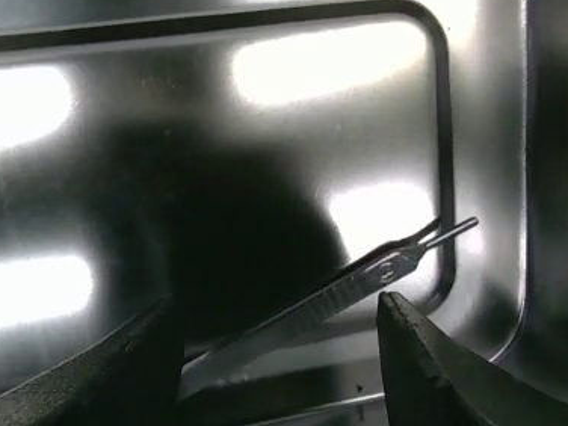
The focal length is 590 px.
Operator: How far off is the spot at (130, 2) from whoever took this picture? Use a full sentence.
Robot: The distance between the lens and the spot at (130, 2) is 14.5 cm.
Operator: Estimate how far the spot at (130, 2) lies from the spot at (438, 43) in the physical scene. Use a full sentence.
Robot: The spot at (438, 43) and the spot at (130, 2) sit about 8.1 cm from each other.
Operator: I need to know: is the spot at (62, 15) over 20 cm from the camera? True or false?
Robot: False.
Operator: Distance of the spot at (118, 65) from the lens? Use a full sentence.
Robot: From the lens, the spot at (118, 65) is about 14.9 cm away.
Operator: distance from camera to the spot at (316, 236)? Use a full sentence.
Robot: The scene depth at the spot at (316, 236) is 16.8 cm.
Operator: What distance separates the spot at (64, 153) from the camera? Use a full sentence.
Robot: The z-distance from the camera to the spot at (64, 153) is 15.2 cm.
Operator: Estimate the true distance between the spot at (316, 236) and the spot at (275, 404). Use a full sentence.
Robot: Measured point to point, the spot at (316, 236) and the spot at (275, 404) are 5.5 cm apart.
